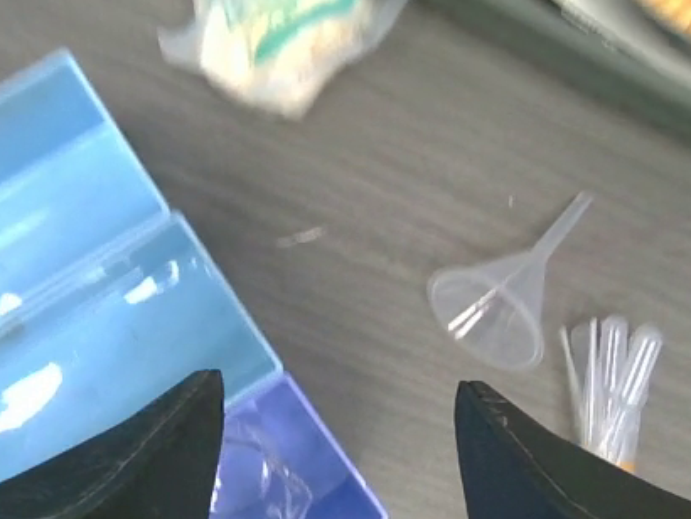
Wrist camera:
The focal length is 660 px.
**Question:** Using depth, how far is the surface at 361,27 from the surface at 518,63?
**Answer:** Around 9.5 centimetres.

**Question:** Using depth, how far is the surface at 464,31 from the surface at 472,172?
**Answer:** Around 7.5 centimetres.

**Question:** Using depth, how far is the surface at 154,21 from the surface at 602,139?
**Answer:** Around 24.2 centimetres.

